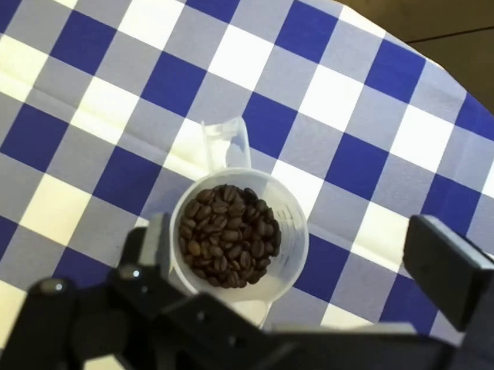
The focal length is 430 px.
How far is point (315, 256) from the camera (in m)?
0.337
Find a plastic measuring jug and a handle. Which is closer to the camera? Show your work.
Plastic measuring jug: at (249, 299), depth ~ 27.2 cm
Handle: at (226, 137), depth ~ 34.4 cm
Depths: 27.2 < 34.4
Closer: plastic measuring jug
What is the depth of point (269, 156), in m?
0.344
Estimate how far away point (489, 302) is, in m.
0.098
